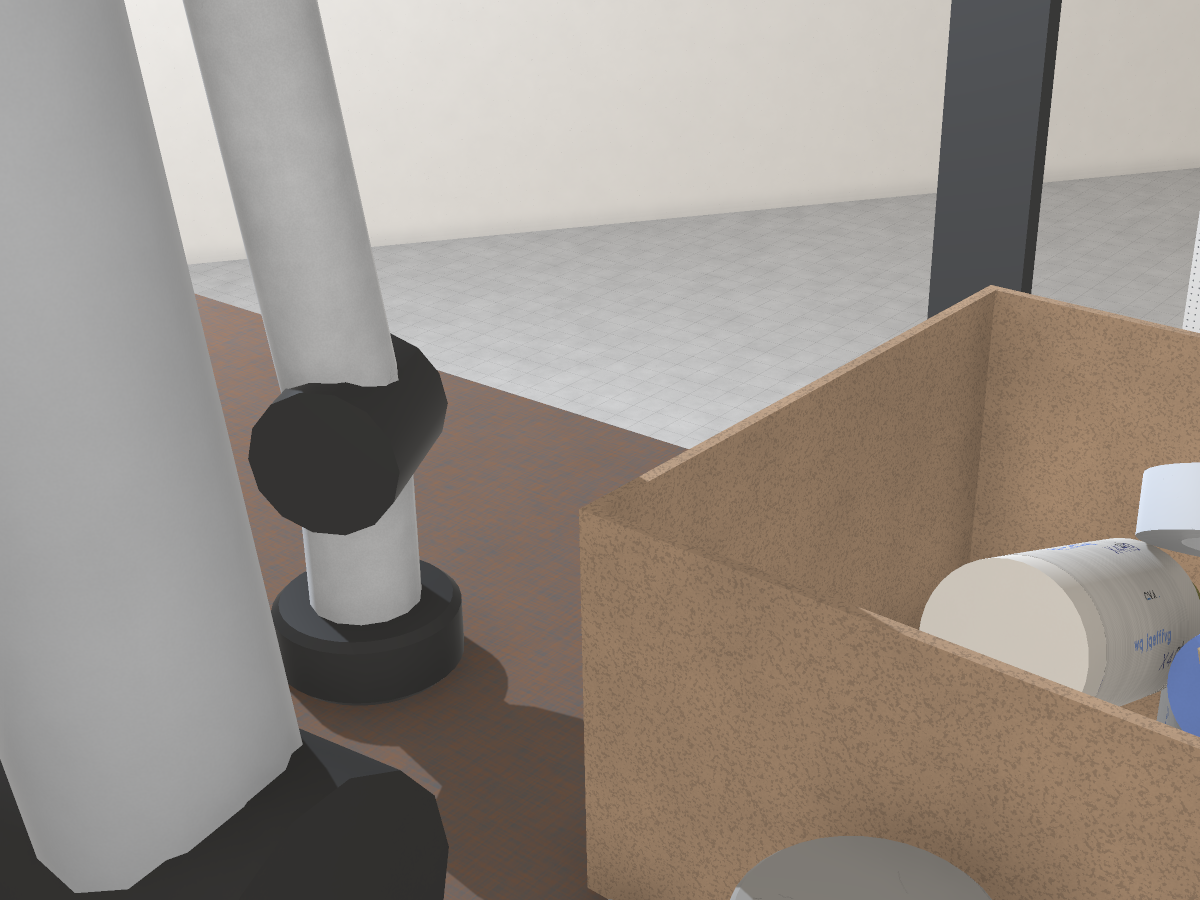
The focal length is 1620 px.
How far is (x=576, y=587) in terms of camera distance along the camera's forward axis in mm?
862

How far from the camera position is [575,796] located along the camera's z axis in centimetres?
70.1

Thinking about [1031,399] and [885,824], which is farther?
[1031,399]

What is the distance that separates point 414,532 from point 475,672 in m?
0.08

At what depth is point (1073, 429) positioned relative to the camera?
0.77 meters

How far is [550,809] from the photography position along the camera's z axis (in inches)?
27.28

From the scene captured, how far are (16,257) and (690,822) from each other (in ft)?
1.15

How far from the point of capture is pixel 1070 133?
3.78m

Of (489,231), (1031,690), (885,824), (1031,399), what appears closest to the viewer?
(1031,690)

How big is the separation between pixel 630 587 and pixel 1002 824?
150 millimetres

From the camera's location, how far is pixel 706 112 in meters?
3.52

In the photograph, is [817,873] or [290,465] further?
[290,465]

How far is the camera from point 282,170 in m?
0.67

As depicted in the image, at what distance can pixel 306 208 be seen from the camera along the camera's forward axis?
68.2 centimetres

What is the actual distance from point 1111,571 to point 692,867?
186 millimetres

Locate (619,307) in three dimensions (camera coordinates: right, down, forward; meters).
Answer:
(0.037, -0.272, 3.098)

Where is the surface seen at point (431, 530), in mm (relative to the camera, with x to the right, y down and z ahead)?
(-96, 46, 922)
